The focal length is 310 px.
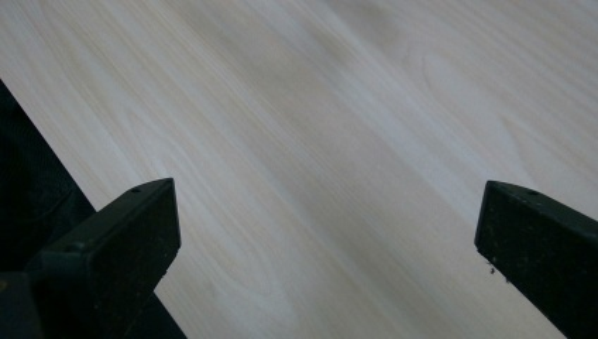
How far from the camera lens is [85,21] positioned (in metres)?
0.260

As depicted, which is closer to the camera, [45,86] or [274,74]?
[274,74]

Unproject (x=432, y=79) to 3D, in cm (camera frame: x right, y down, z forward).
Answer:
(9.5, -6.4, 21.8)

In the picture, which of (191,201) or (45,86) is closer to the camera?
(191,201)

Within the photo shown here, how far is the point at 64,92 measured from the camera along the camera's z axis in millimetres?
248

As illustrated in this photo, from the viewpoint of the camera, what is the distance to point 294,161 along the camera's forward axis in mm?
217

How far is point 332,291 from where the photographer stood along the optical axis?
198mm

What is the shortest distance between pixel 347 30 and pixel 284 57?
0.052 meters

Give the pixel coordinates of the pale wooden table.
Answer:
(339, 127)

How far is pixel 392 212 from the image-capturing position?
8.04 inches

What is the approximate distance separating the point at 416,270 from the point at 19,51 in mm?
362

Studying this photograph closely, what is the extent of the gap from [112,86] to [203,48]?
0.263 ft

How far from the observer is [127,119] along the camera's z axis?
23.7cm

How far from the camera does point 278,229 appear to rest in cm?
20.9

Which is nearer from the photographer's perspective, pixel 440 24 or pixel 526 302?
pixel 526 302

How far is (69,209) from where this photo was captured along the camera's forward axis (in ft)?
0.753

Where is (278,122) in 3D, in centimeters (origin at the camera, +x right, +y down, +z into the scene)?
(-1.4, -3.4, 22.3)

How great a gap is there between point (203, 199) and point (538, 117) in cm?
23.7
